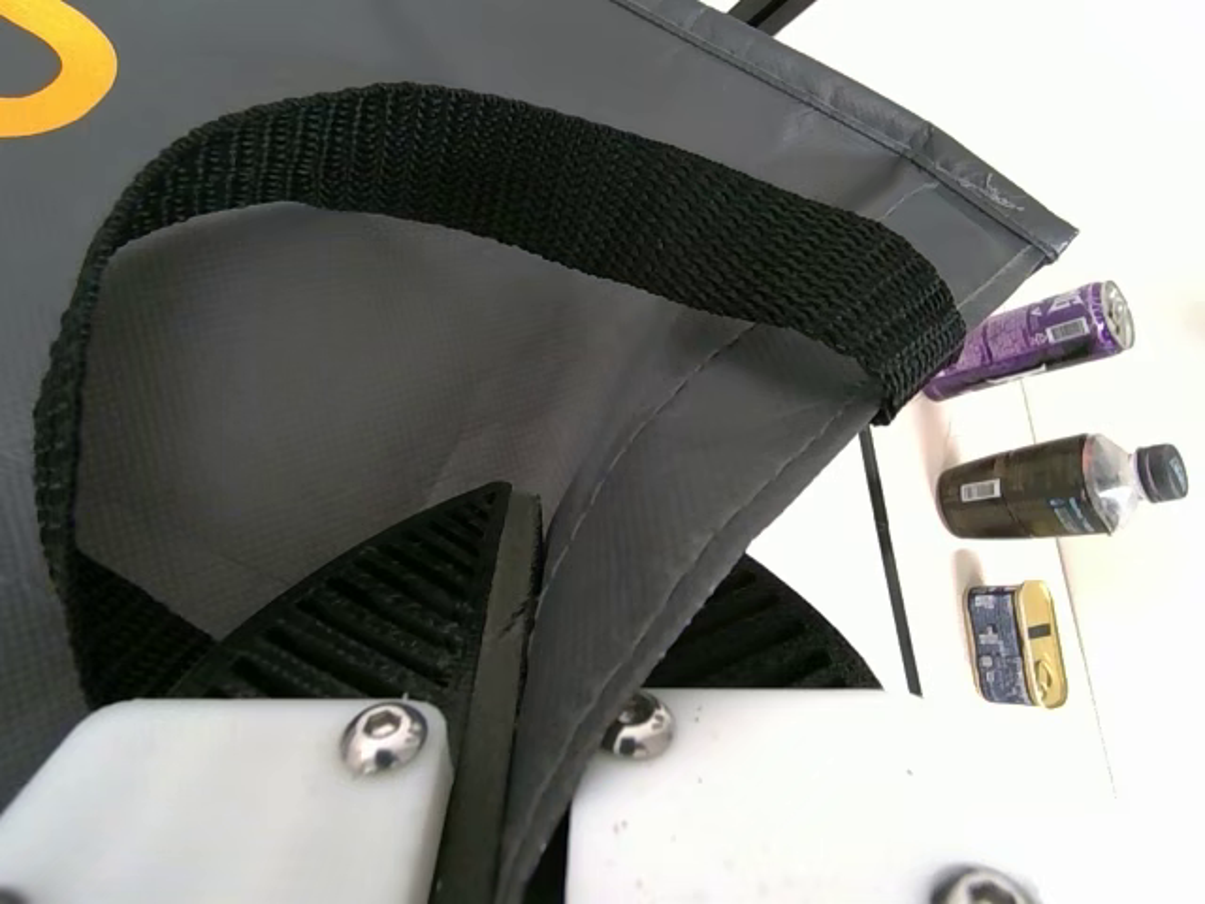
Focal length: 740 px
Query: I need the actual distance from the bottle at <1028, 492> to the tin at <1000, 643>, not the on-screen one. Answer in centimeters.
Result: 12.6 cm
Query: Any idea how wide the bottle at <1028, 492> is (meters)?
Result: 0.073 m
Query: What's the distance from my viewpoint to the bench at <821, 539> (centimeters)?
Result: 51.6 cm
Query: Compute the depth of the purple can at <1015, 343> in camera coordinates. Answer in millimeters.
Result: 568 mm
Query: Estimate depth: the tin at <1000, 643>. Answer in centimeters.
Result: 58.7 cm
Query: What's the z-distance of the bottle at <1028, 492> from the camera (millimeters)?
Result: 561 mm
